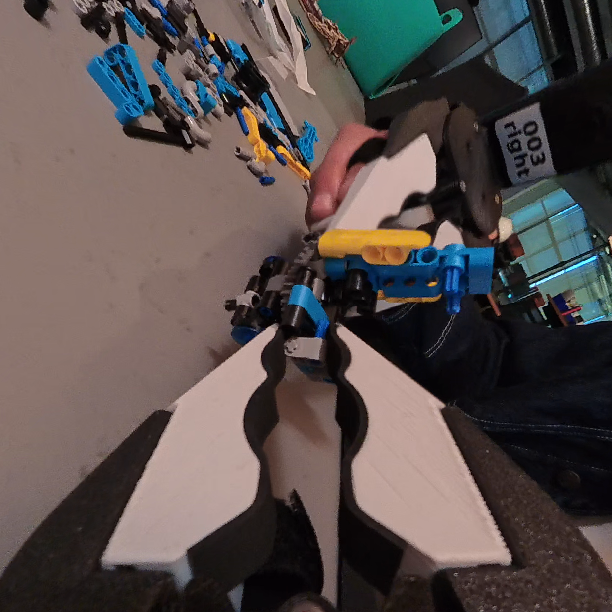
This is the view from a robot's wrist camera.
Input: please estimate depth for the brick model seen at (372, 273)
Answer in centimeters. Round it.
Output: Maybe 14 cm.
Input: Length of the straight line joining the spot at pixel (313, 483) and the brick model seen at (372, 273) in centimeters? Round it.
Output: 14 cm or so.
Input: camera to the spot at pixel (176, 564) distance pls
Answer in centimeters. Round it.
Output: Somewhere near 6 cm.
Input: What's the camera depth reading for the spot at pixel (108, 252) in centimeters? Round it.
Output: Roughly 18 cm from the viewpoint.
Input: Give the depth of the spot at pixel (257, 297) relative to the camera. Answer in centimeters. Round it.
Output: Its depth is about 16 cm.
